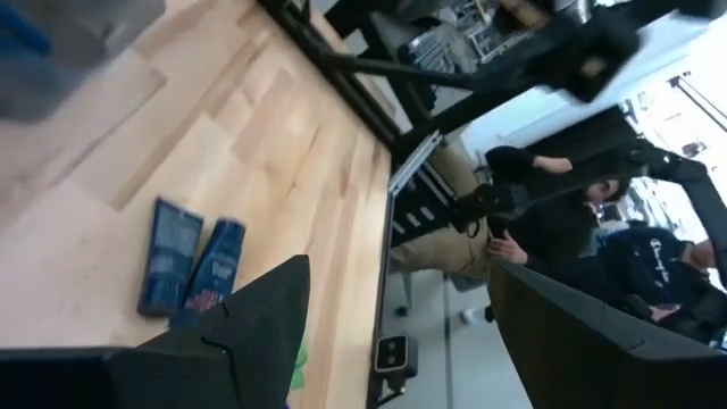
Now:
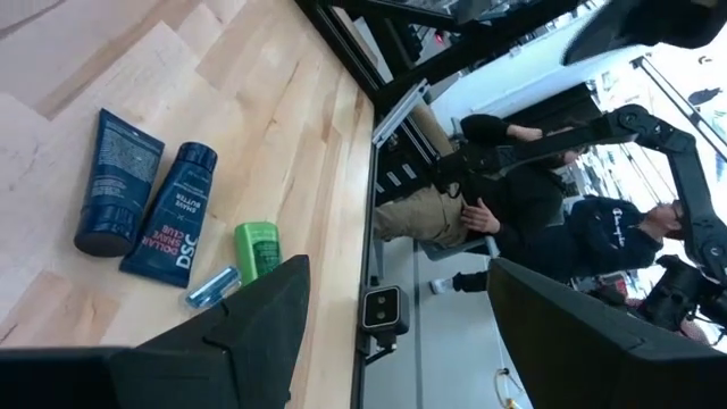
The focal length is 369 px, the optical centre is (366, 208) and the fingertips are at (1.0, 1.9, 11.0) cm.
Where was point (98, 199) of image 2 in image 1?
[154, 274]
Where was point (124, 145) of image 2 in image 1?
[173, 227]
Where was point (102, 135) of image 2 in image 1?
[157, 220]
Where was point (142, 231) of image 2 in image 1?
[186, 296]
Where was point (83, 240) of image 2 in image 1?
[142, 308]
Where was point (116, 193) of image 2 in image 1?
[167, 269]
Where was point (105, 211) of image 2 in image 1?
[158, 285]
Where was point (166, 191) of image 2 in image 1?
[205, 261]
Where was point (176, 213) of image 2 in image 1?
[212, 279]
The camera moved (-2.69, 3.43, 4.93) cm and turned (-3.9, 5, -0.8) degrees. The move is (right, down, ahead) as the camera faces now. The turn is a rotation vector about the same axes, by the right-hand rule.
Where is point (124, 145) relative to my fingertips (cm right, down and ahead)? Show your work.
In image 1: (173, 227)
Lens distortion: small
Without the rotation = (173, 227) rotated by (3.9, -5, 0.8) degrees = (130, 199)
Disparity in y = 199 - 145 = 54 px
Pixels from centre = 199 - 208 = -9 px
Depth = (focal length * move down - pixels from centre * move ahead) / disparity = (369 * 3.43 - (-9) * 4.93) / 54 = (1265.67 - (-44.37)) / 54 = 1310.04 / 54 = 24.3 cm
Right of the camera ≈ -16.1 cm
Down from the camera ≈ -4.1 cm
From the fingertips = (right, down, depth) - fingertips = (-16.1, -4.1, 24.3) - (1.0, 1.9, 11.0) = (-17.1, -6.0, 13.3) cm
Would closing now pinch that exact spot? no
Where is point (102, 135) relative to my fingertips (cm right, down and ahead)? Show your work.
In image 1: (157, 220)
Lens distortion: small
Without the rotation = (157, 220) rotated by (3.9, -5, 0.8) degrees = (112, 192)
Disparity in y = 192 - 135 = 57 px
Pixels from centre = 192 - 208 = -16 px
Depth = (focal length * move down - pixels from centre * move ahead) / disparity = (369 * 3.43 - (-16) * 4.93) / 57 = (1265.67 - (-78.88)) / 57 = 1344.55 / 57 = 23.6 cm
Right of the camera ≈ -17.1 cm
Down from the camera ≈ -4.7 cm
From the fingertips = (right, down, depth) - fingertips = (-17.1, -4.7, 23.6) - (1.0, 1.9, 11.0) = (-18.1, -6.6, 12.6) cm
Would closing now pinch that exact spot? no
